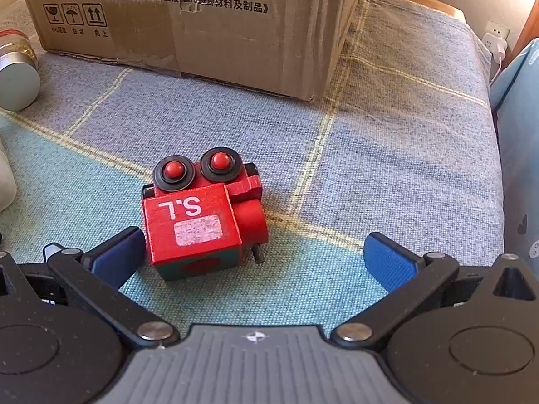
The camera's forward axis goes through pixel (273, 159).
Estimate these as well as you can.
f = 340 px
Output the position of the red toy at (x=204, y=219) relative to the camera: x, y, z in millimetres, axes x right, y down, z forward. Answer: -20, 25, 129
